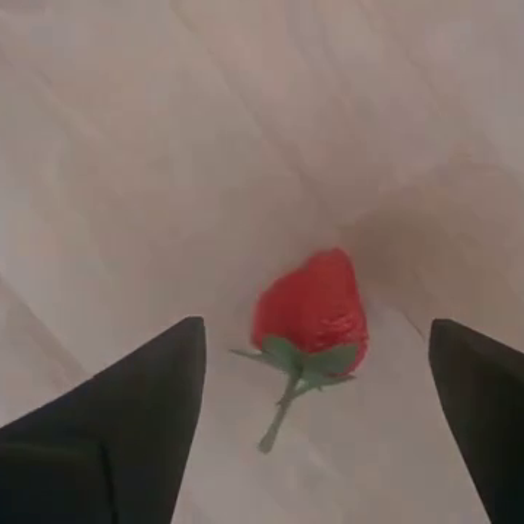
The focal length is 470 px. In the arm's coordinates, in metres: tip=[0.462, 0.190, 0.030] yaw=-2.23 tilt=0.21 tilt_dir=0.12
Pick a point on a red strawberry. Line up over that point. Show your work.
Red strawberry: at (312, 316)
Going straight down, the gripper lands at: (330, 336)
Gap right in the image ≈ -0.005 m
Gap up in the image ≈ 0.004 m
Image right, in the arm's axes = (cos(yaw), sin(yaw)) = (cos(-2.23), sin(-2.23)) = (-0.612, -0.790)
Image up, in the arm's axes = (-sin(yaw), cos(yaw)) = (0.790, -0.612)
Move = gap right * image right + gap up * image up = -0.005 * (-0.612, -0.790) + 0.004 * (0.790, -0.612) = (0.006, 0.002) m
Goal = tip + move = (0.462, 0.190) + (0.006, 0.002) = (0.468, 0.192) m
Distance to move = sqrt(0.006^2 + 0.002^2) = 0.006 m
Lined up to begin with (within 0.02 m)? 0.006 < 0.02, so yes
